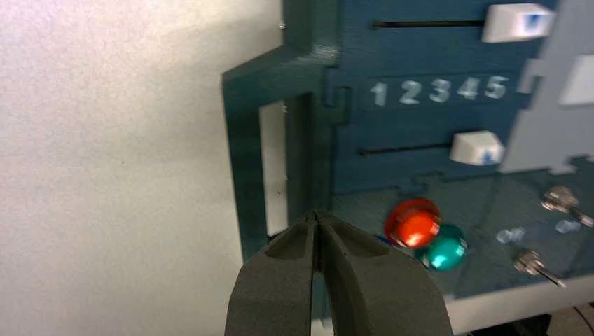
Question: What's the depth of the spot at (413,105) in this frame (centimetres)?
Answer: I'd say 14.1cm.

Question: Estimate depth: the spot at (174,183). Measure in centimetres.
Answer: About 23.0cm.

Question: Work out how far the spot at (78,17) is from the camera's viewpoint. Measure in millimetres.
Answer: The camera is 170mm from the spot at (78,17).

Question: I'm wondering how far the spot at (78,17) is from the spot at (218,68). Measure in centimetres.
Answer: Straight line: 8.0cm.

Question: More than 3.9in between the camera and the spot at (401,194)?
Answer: Yes.

